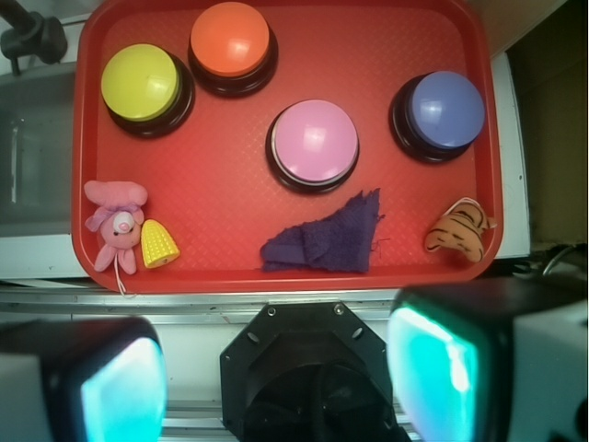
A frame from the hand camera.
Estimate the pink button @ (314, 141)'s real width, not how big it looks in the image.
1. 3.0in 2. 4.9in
1
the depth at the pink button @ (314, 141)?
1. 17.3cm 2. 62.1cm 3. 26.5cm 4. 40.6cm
3
